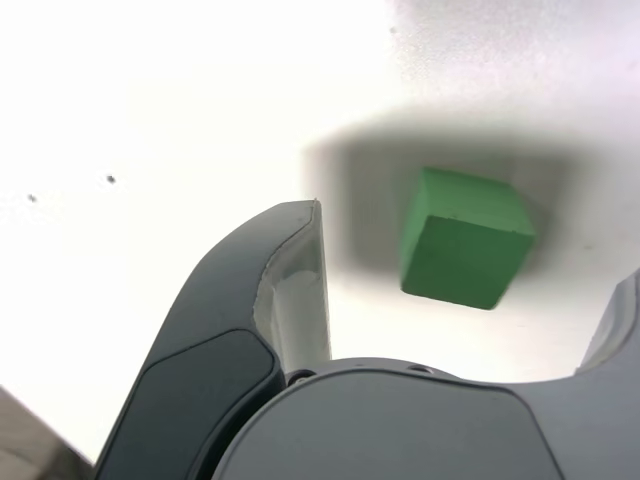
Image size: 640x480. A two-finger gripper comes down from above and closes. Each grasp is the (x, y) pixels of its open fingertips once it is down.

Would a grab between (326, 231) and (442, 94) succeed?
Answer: No

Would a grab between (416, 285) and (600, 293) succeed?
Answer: No

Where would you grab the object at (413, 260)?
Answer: [[399, 275], [526, 154]]

